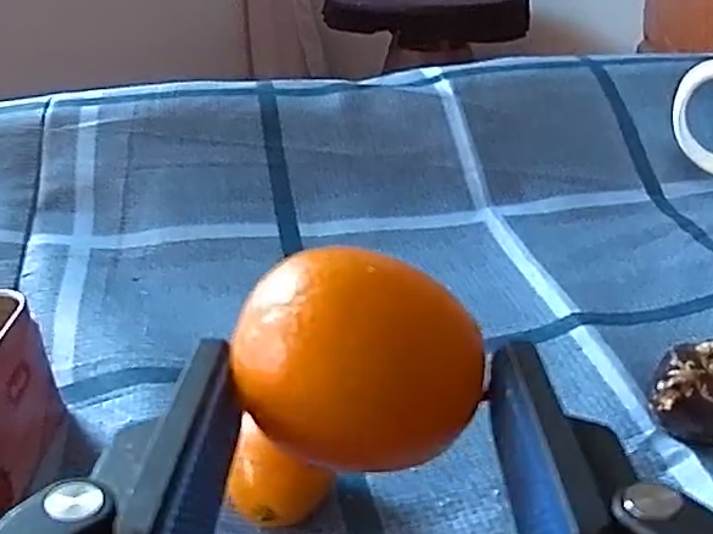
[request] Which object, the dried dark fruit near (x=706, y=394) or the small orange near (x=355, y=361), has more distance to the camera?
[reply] the dried dark fruit
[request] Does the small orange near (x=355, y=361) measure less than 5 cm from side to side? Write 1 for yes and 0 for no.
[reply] 1
